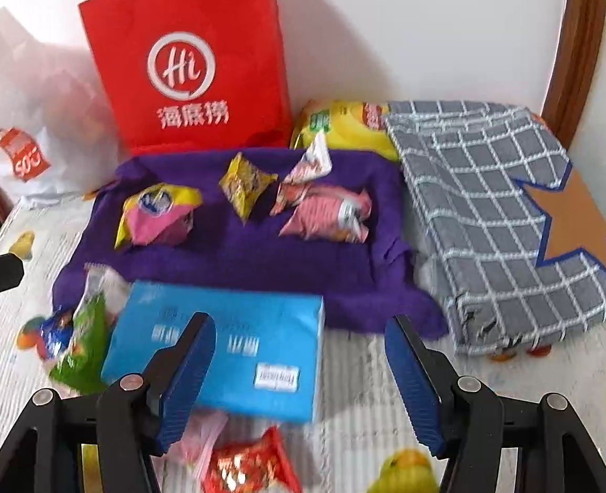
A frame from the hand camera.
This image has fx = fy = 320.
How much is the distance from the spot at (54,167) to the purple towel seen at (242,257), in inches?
It comes to 12.3 in.
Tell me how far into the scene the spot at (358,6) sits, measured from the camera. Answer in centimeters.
Maybe 34.6 cm.
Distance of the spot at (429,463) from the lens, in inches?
I'd say 7.3 in.
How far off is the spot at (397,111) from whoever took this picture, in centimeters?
That's 39.0 cm.
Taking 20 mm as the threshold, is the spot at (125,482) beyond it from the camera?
Yep
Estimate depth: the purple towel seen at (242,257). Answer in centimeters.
Approximately 31.7 cm.
